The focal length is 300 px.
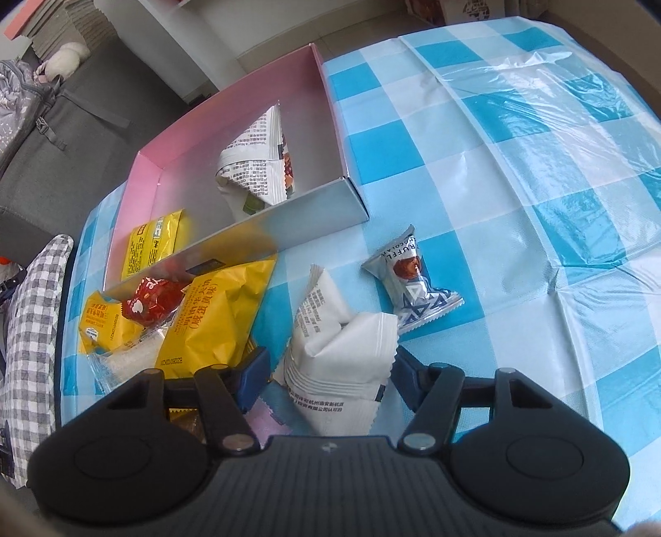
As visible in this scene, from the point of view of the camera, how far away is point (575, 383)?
0.380 feet

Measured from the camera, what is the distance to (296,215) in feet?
0.594

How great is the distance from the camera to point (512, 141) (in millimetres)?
174

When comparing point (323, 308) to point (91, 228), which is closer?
point (323, 308)

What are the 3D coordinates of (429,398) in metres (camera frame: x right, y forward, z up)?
(0.027, 0.074, -0.031)

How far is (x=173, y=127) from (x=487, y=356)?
1.227 feet

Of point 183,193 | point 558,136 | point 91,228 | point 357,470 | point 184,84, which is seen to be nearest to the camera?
point 357,470

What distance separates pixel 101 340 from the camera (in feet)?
0.736

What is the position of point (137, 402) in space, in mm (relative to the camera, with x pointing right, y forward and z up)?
(-56, 73, -36)

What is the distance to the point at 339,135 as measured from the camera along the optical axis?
170mm

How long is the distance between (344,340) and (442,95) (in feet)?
0.717

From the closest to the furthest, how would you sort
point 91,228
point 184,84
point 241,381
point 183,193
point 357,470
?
1. point 357,470
2. point 241,381
3. point 183,193
4. point 91,228
5. point 184,84

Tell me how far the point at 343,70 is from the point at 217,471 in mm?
346

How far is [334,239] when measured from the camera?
0.661 feet

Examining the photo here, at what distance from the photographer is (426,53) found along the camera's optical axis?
9.40 inches

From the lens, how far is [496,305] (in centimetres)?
14.8

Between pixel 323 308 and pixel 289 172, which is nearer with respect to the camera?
pixel 323 308

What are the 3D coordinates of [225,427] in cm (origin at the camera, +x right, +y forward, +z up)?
(-2.3, 6.2, -3.3)

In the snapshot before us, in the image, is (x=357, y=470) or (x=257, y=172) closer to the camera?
(x=357, y=470)

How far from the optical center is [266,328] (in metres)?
0.199

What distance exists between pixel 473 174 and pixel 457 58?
156 millimetres

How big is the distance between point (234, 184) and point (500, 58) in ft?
0.907

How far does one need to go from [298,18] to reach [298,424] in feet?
4.209
